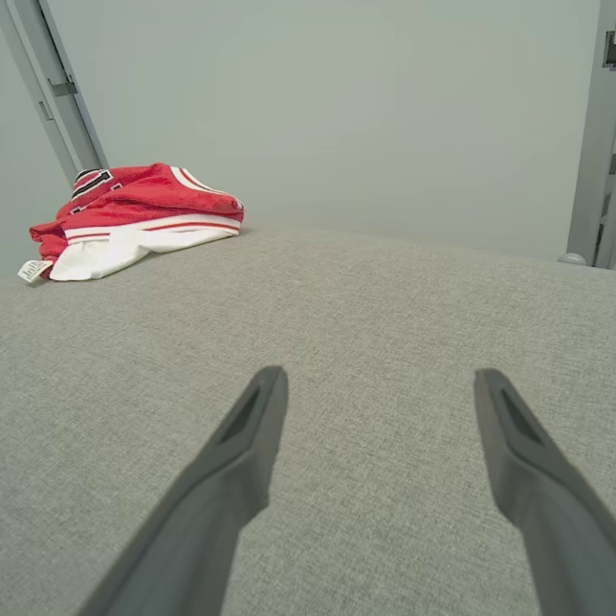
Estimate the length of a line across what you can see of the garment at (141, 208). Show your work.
True size ~ 18.0 cm
Opposite edges: (36, 241), (211, 187)
Size in the image = sqrt((211 - 36)**2 + (241 - 187)**2) = 183 px
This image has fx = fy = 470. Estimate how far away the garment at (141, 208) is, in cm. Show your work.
Depth = focal length * true size / size in the image = 470 * 18.0 / 183 = 46.2 cm
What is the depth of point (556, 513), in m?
0.071
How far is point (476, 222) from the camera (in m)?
0.693
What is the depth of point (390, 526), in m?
0.191
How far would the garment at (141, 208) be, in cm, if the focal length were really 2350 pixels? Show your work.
Depth = focal length * true size / size in the image = 2350 * 18.0 / 183 = 231.1 cm
